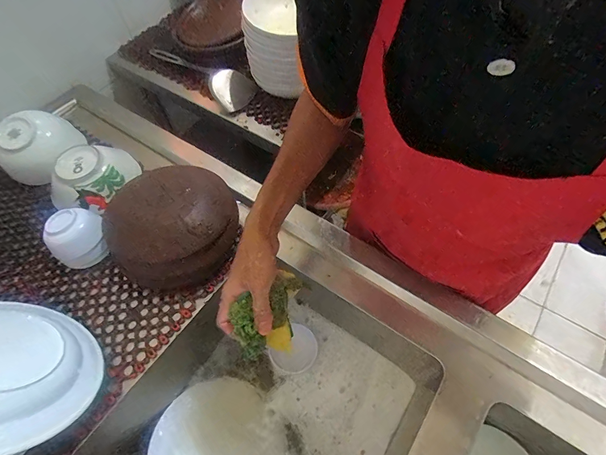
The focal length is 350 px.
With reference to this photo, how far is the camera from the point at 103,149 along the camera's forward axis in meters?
0.662

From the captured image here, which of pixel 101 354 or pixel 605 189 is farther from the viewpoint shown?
pixel 101 354

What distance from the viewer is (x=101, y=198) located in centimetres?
62.3

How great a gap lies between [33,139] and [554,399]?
0.929 meters

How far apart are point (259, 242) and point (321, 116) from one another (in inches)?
6.97

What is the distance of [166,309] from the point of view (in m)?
0.548

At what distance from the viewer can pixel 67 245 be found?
1.776 ft

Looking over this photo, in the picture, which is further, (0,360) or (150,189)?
(150,189)

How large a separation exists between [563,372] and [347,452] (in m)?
0.353

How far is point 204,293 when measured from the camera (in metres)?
0.558

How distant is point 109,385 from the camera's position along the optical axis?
487 mm

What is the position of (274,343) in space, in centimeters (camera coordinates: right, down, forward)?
(-3.6, 14.7, 44.1)

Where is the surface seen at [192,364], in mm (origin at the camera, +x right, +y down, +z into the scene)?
(-213, 265, 671)

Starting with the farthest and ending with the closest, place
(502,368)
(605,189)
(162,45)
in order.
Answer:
1. (162,45)
2. (502,368)
3. (605,189)

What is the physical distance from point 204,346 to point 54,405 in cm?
29.3

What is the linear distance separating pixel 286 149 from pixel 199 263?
22.8cm

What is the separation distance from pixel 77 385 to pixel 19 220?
1.268 ft

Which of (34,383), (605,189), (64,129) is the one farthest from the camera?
(64,129)

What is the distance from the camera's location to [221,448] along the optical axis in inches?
23.73

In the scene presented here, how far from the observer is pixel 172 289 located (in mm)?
555

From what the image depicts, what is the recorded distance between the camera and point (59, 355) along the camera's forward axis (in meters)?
0.436

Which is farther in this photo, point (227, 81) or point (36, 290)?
point (227, 81)

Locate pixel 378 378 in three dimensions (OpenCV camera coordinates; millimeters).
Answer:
(139, 279, 642)
